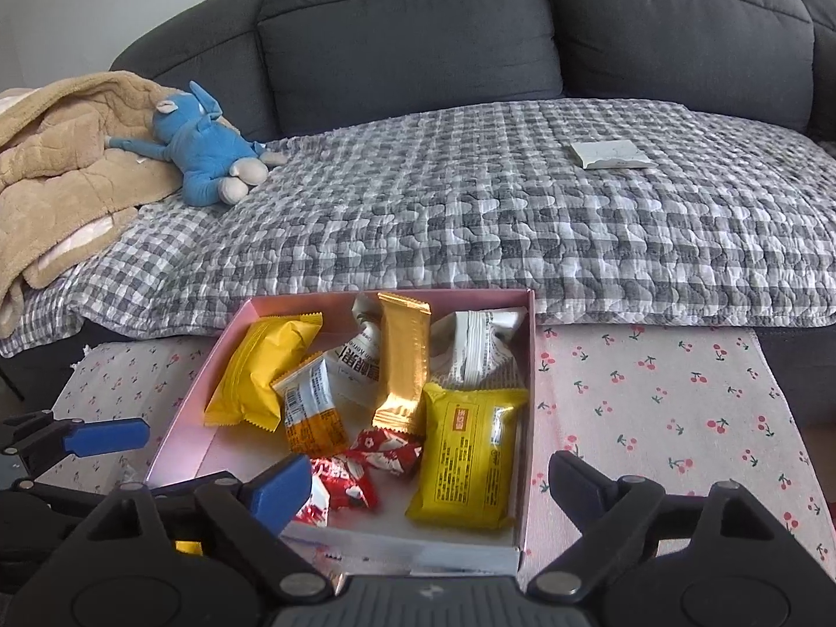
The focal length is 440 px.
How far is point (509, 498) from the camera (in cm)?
23.4
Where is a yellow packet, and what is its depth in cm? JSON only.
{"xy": [467, 450], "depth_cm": 24.0}
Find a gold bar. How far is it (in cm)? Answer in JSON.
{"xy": [401, 369], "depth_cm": 27.7}
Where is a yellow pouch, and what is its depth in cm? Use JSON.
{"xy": [257, 374], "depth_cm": 30.2}
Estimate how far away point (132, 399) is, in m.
0.383
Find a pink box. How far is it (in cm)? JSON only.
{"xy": [199, 392], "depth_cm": 30.7}
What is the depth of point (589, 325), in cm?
34.4
